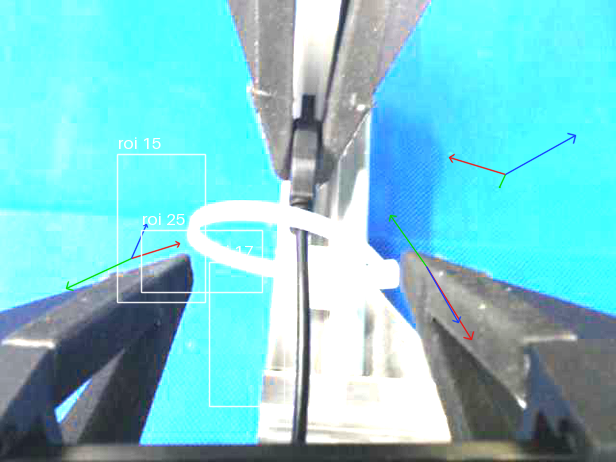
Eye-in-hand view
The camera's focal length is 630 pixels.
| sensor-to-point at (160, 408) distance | 213 mm |
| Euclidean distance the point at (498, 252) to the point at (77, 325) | 180 mm |
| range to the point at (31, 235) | 237 mm |
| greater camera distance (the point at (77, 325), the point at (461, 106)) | The point at (461, 106) |
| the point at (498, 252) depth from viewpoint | 237 mm |
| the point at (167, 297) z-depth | 138 mm |
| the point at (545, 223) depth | 242 mm |
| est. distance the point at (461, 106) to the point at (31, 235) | 180 mm |
